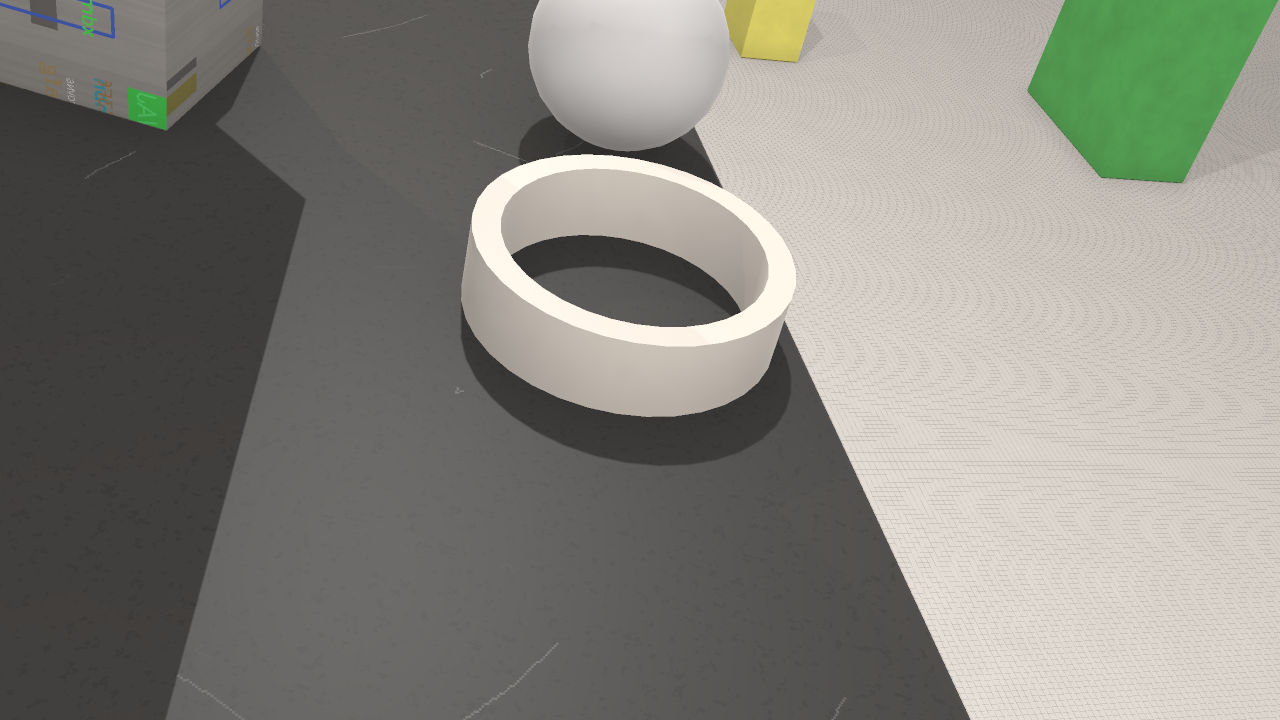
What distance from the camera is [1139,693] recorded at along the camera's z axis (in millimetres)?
1573

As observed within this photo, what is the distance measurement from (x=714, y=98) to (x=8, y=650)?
0.897 ft

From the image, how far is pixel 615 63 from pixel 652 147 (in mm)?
40

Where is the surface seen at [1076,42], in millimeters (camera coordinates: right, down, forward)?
(861, -626, 2680)

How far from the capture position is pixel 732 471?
1.143 feet

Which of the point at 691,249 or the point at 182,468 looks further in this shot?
the point at 691,249

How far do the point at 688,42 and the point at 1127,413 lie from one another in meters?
1.744

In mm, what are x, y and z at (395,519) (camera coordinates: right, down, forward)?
(-56, 37, 312)

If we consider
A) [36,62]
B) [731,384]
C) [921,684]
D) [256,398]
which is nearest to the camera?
[921,684]

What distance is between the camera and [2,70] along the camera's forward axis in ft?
1.364

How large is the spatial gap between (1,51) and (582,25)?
0.176 meters

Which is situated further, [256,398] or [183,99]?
[183,99]

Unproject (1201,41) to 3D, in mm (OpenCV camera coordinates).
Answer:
(1008, -572, 2440)

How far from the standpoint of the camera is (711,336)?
35.1 centimetres

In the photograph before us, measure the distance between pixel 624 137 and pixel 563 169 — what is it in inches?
1.77

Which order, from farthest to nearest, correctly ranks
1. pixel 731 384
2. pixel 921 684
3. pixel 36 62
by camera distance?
pixel 36 62 > pixel 731 384 > pixel 921 684

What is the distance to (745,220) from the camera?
399mm

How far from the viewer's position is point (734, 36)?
107.21 inches

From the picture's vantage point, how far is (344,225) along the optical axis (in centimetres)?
39.8

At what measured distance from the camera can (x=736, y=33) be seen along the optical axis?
2.713 meters

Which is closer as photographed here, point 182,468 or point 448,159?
point 182,468

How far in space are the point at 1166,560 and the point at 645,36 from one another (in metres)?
1.555

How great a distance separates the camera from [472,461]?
332 mm
